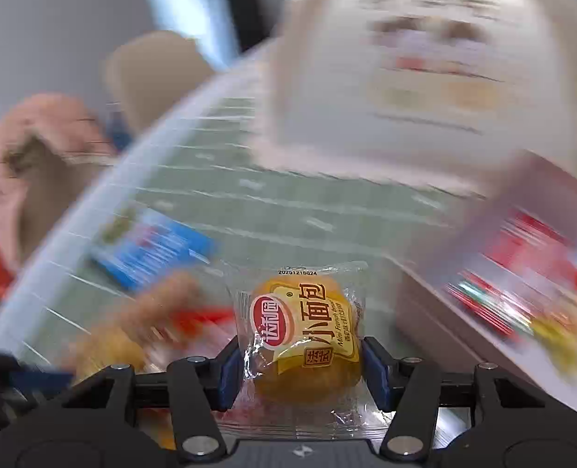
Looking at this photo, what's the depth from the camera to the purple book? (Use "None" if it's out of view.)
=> None
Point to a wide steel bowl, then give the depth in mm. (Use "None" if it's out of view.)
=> None
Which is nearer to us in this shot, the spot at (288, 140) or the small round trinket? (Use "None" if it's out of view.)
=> None
